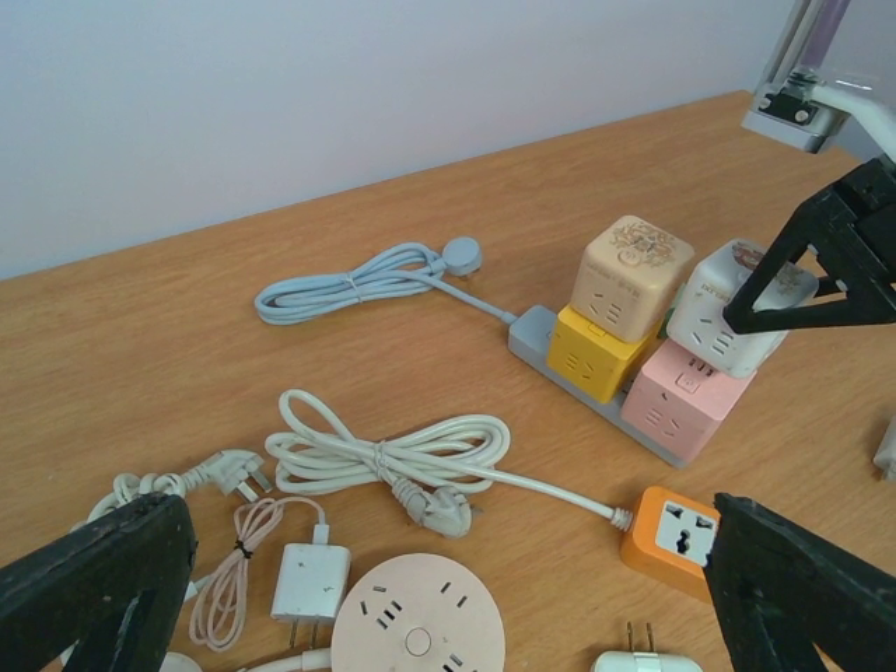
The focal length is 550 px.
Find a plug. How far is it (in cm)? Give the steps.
Location: (669, 538)
Edges: (661, 580), (696, 501)
Size in the image = √((696 - 661)² + (580 - 501)²) = 86 px
Actual size ≈ 5.5 cm
Depth = focal length × actual size / size in the image = 550 × 5.5 / 86 = 35.2 cm
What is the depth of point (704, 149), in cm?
68.8
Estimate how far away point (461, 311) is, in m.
0.512
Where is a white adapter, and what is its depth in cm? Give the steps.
Location: (422, 615)
Edges: (339, 613), (499, 613)
Size in the image = 499 - 339 = 160 px
Actual size ≈ 9.4 cm
Depth = focal length × actual size / size in the image = 550 × 9.4 / 160 = 32.3 cm
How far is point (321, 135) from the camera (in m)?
0.574
